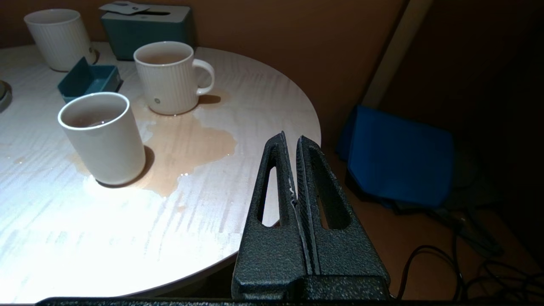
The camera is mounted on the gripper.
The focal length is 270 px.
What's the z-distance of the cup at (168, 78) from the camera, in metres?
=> Close to 0.424 metres.
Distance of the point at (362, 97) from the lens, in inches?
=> It's 31.9 inches away.
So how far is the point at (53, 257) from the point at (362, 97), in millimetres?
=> Best guess: 773 millimetres.
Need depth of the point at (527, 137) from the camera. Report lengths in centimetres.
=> Around 58.8 centimetres.
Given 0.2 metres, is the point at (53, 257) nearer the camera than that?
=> no
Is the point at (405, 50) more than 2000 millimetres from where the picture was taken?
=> no
